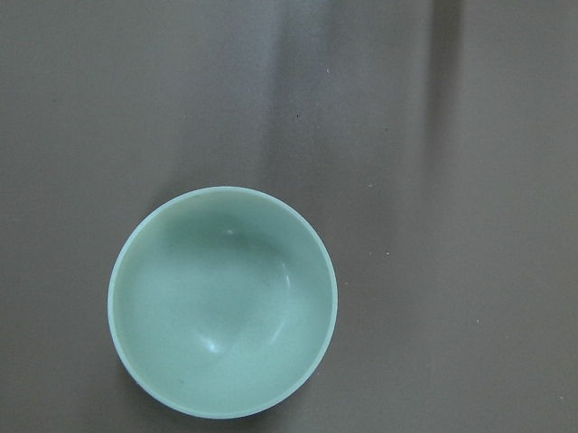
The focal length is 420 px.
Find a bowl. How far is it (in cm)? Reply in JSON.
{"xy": [223, 286], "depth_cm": 29.8}
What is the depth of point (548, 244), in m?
0.320
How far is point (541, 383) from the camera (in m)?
0.306
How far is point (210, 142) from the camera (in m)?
0.317
